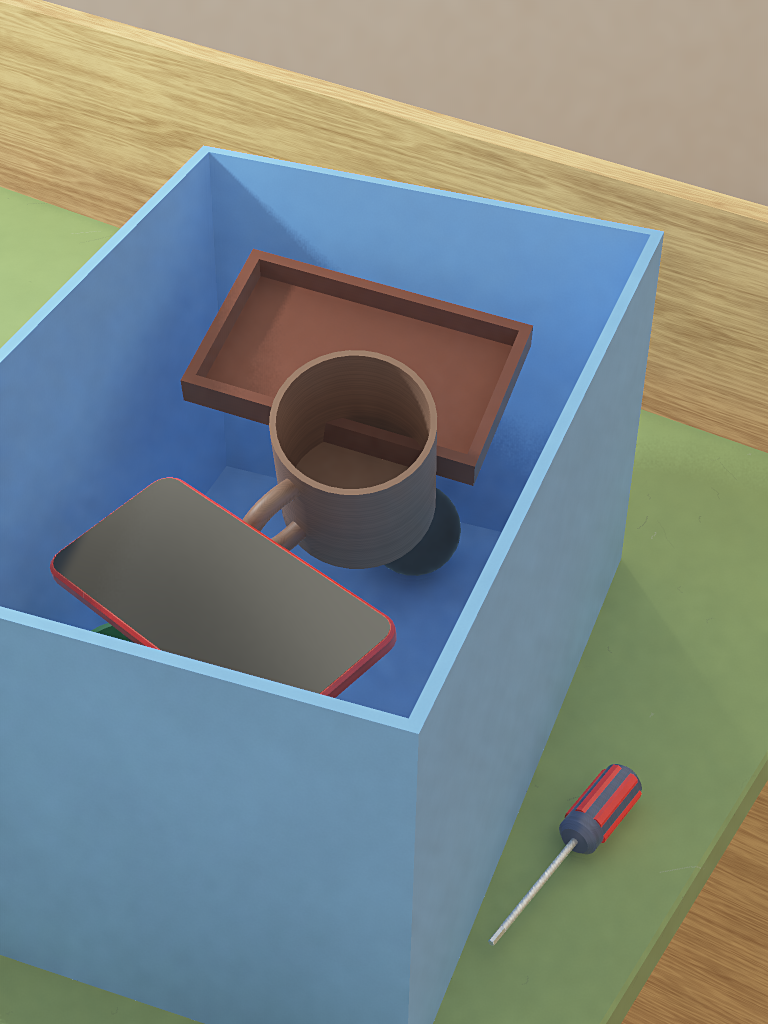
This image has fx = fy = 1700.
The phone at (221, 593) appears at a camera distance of 29 inches.
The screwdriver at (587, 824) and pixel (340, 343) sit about 11 inches from each other.
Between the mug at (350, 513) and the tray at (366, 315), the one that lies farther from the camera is the tray.
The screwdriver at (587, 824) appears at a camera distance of 32 inches.
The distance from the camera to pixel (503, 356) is 35 inches.
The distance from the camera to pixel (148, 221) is 35 inches.
